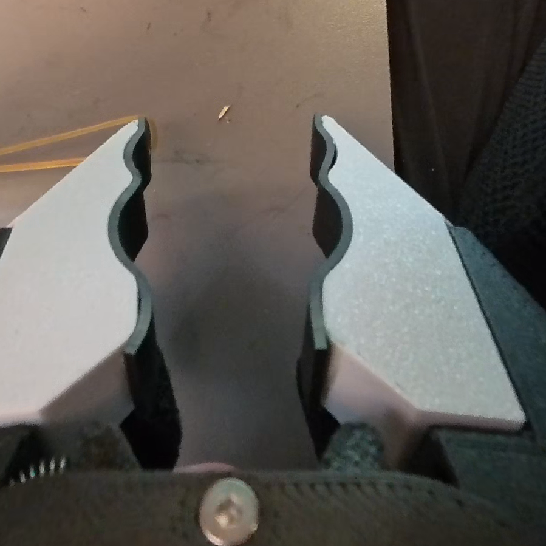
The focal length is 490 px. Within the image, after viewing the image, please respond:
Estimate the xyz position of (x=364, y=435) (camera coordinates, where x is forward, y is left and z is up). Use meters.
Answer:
(0.065, -0.010, -0.018)

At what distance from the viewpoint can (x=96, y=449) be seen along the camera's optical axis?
0.202ft

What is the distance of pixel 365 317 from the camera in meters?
0.079

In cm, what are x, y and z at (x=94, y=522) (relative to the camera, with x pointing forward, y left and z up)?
(5.3, 1.8, -2.4)

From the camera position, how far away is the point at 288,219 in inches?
6.30

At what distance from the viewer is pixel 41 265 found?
0.082m

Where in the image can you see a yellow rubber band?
(28, 145)

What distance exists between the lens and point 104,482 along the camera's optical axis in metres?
0.056

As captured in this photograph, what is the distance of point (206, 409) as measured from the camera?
15.1cm

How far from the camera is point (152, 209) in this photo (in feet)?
0.501

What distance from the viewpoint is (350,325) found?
77 mm
